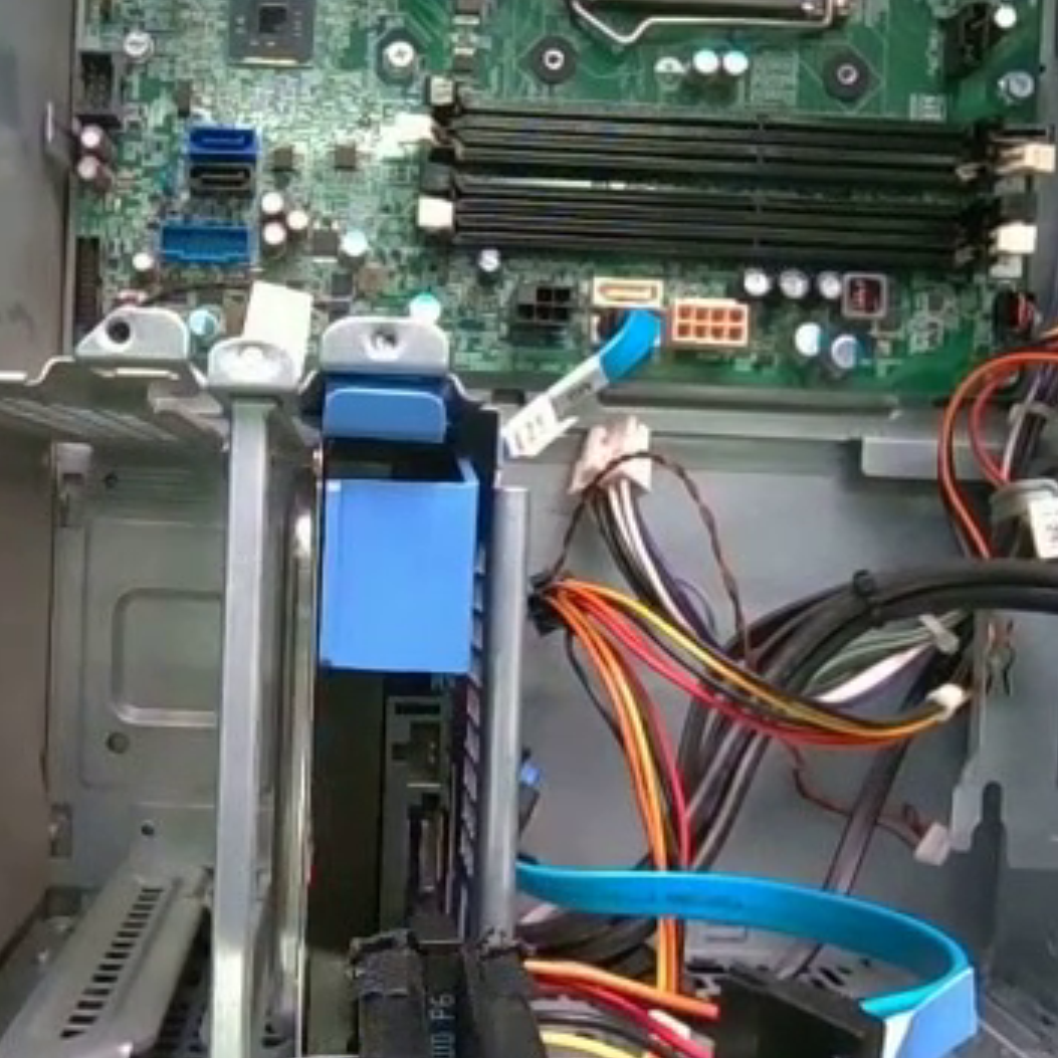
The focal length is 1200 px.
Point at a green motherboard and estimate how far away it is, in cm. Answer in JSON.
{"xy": [562, 61], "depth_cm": 30.5}
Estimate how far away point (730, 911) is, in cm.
20.5
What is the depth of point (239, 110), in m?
0.31
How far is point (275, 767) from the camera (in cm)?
17.6
